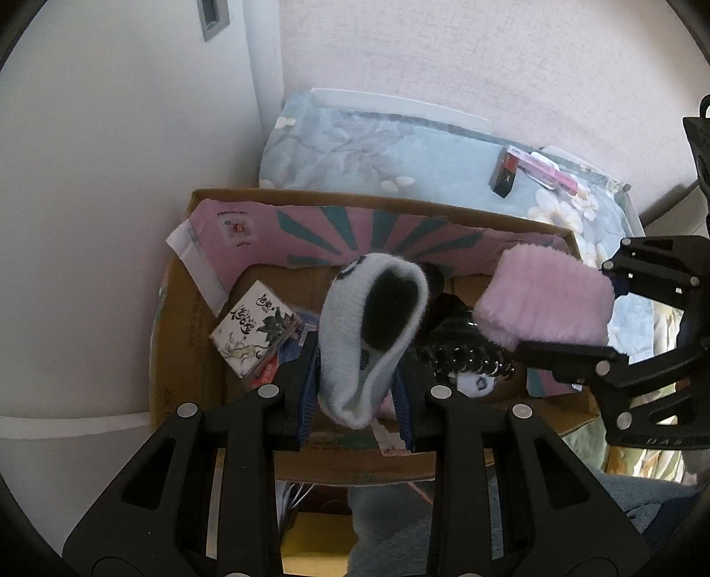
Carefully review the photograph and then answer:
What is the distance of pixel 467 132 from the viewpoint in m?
0.351

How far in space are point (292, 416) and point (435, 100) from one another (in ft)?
1.334

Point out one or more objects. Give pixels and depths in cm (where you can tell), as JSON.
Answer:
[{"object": "black-red small box", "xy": [504, 173], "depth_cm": 33.5}, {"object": "pink-teal liner", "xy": [355, 231], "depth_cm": 21.2}, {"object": "white sock", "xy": [373, 329], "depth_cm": 10.1}, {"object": "floral tablecloth", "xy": [377, 147], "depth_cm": 32.2}, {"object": "pink packet", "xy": [550, 171], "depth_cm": 35.0}, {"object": "open cardboard box", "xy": [187, 320]}]

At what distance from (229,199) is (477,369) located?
9.44 inches

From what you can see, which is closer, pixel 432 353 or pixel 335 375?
pixel 335 375

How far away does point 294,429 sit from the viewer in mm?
66

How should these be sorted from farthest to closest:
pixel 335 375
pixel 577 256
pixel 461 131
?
1. pixel 461 131
2. pixel 577 256
3. pixel 335 375

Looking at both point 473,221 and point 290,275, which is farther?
point 290,275

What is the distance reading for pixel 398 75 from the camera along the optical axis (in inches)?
10.85

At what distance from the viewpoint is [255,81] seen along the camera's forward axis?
9.82 inches

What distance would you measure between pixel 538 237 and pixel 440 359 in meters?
0.148

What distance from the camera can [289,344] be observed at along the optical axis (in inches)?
8.57

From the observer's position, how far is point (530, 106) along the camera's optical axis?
284 millimetres

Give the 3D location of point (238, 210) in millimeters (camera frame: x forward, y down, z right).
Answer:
(180, -55, -84)

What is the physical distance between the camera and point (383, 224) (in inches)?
8.03

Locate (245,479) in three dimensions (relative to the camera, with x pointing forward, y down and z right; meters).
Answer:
(0.045, 0.043, -0.024)

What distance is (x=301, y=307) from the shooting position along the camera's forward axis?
24.1cm

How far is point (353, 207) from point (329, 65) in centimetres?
23.5
